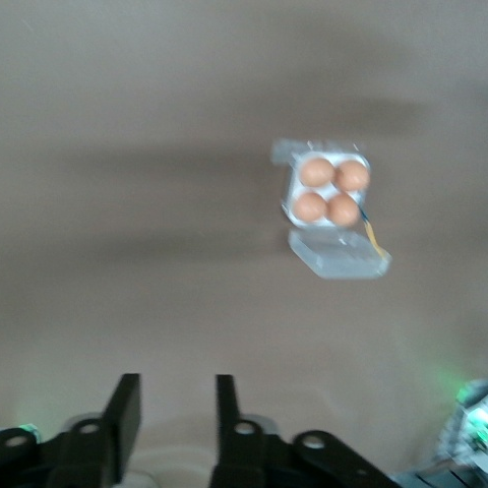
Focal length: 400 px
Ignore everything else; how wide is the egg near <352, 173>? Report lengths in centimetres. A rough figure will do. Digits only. 4
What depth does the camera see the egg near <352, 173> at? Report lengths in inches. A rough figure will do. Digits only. 19
